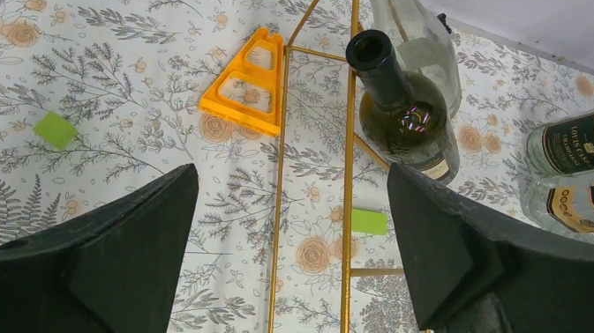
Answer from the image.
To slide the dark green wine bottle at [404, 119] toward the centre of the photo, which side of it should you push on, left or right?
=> right
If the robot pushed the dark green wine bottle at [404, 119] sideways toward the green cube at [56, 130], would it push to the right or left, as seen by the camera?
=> left
